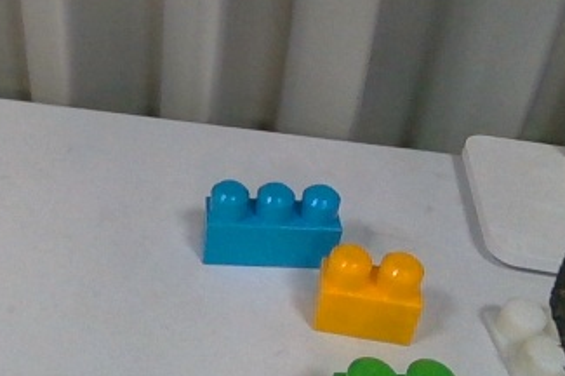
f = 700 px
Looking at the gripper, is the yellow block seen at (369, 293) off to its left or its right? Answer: The answer is right.
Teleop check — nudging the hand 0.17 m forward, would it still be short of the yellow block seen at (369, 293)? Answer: Yes.
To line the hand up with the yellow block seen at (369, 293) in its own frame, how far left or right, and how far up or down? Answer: Go 0.102 m right and 0.234 m down.
